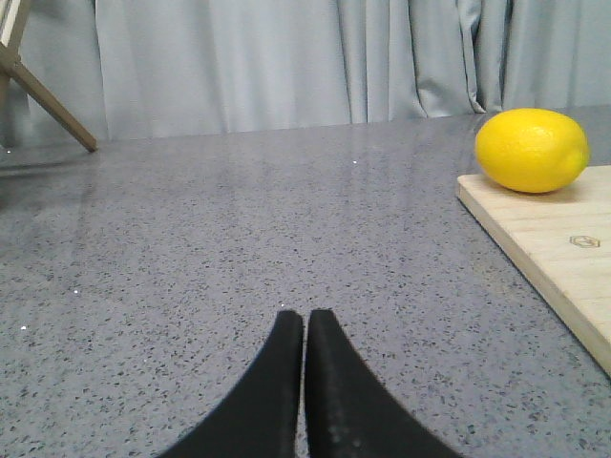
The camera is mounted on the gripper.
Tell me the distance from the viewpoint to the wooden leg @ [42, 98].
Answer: approx. 55.4 cm
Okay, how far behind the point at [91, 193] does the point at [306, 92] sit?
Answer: approx. 20.3 cm
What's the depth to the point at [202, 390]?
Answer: approx. 22.9 cm
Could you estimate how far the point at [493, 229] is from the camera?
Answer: approx. 34.1 cm
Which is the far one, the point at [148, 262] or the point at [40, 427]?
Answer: the point at [148, 262]
